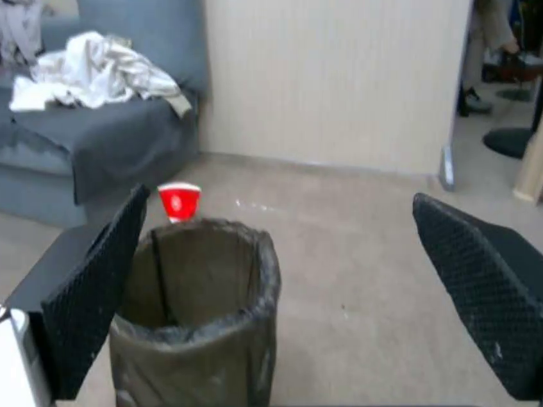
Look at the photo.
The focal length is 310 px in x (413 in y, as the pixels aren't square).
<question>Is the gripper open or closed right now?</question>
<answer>Open</answer>
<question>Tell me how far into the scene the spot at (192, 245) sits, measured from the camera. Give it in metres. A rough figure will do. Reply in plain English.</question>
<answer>Roughly 0.6 m from the viewpoint.</answer>
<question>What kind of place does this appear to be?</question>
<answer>An indoor room with a sofa</answer>
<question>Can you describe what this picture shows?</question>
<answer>Two black gripper fingers reach into view over an indoor floor, with a dark lined bin and a red and white cup-like object near the left finger, and a grey sofa with rumpled pale cloth behind them.</answer>
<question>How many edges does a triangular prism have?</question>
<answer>Nine</answer>
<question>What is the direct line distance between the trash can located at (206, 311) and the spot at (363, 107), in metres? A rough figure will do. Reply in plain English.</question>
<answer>Looks like 1.1 m.</answer>
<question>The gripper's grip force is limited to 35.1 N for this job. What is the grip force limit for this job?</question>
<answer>35.1 N</answer>
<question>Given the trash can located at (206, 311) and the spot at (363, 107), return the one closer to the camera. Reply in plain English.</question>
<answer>The closer one is the trash can located at (206, 311).</answer>
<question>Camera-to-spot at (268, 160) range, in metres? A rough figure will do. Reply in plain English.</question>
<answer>1.6 m or so.</answer>
